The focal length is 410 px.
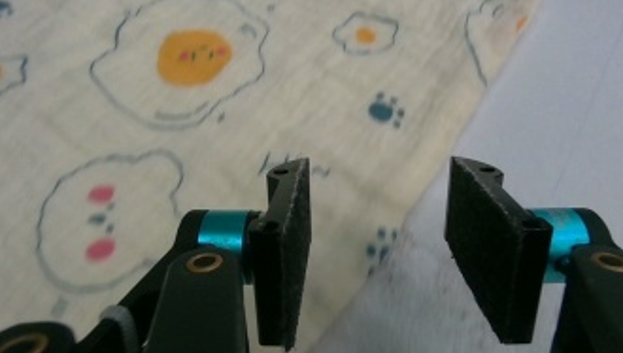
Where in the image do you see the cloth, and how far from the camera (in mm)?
(174,55), 185 mm

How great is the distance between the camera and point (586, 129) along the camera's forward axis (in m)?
0.149

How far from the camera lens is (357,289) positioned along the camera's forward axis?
12.3cm

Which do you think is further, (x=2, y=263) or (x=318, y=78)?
(x=318, y=78)

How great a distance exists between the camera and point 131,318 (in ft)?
0.217

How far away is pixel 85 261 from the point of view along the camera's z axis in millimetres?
135

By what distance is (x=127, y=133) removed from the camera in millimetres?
163

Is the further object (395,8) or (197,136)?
(395,8)

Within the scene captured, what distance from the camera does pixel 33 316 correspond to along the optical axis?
12.7cm

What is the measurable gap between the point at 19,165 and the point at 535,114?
0.196m

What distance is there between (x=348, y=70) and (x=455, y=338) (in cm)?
11.2

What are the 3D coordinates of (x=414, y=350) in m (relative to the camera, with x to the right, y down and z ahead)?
(0.029, 0.049, 0.113)

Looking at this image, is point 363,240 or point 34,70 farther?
point 34,70

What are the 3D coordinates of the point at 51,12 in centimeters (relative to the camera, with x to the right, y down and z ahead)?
(-12.7, -8.1, 20.8)

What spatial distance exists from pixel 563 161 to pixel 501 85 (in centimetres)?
4.0

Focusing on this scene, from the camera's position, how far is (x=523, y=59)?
170 mm

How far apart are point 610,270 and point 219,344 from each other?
0.059m

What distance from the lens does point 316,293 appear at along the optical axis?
0.123 metres
